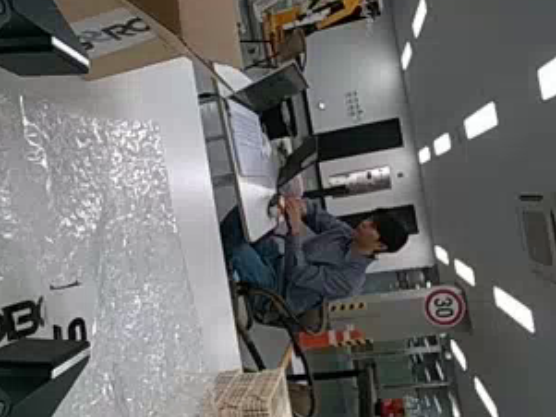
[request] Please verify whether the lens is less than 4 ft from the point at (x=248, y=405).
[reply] yes
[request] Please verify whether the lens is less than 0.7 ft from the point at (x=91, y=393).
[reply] no
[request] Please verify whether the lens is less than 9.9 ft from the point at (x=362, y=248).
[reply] yes
